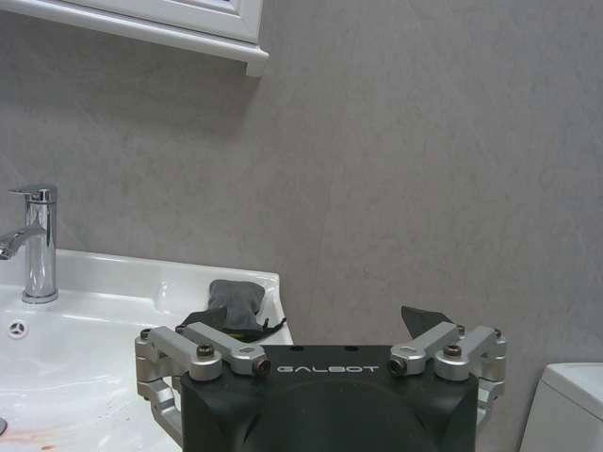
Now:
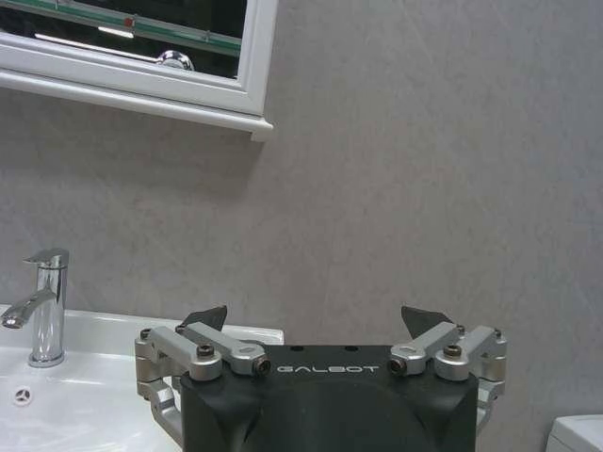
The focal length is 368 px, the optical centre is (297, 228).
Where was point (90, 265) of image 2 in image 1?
[82, 204]
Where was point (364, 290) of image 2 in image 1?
[361, 236]
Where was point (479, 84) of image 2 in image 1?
[490, 18]
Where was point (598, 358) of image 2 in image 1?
[594, 308]
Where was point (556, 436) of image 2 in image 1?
[547, 382]
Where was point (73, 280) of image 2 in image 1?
[65, 219]
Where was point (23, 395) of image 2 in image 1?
[17, 329]
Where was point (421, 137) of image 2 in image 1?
[426, 75]
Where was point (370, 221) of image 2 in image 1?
[370, 164]
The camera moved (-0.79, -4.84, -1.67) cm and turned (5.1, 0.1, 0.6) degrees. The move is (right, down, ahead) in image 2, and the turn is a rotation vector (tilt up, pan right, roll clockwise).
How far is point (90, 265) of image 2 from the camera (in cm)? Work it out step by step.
In image 1: (82, 204)
Lens distortion: small
With the camera's turn undone = (82, 204) rotated by (-5.1, -0.1, -0.6) degrees = (81, 239)
Shift in y = 239 - 265 = -26 px
Pixels from centre = 239 - 228 = 11 px
Depth = (focal length · move down - pixels from centre · move ahead) / shift = (368 · (-4.84) - 11 · (-1.67)) / (-26) = (-1781.12 - (-18.37)) / (-26) = -1762.75 / (-26) = 67.8 cm
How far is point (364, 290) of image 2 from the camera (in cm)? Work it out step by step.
In image 1: (361, 236)
Lens distortion: small
With the camera's turn undone = (361, 236) rotated by (-5.1, -0.1, -0.6) degrees = (361, 268)
Shift in y = 268 - 290 = -22 px
Pixels from centre = 268 - 228 = 40 px
Depth = (focal length · move down - pixels from centre · move ahead) / shift = (368 · (-4.84) - 40 · (-1.67)) / (-22) = (-1781.12 - (-66.8)) / (-22) = -1714.32 / (-22) = 77.9 cm
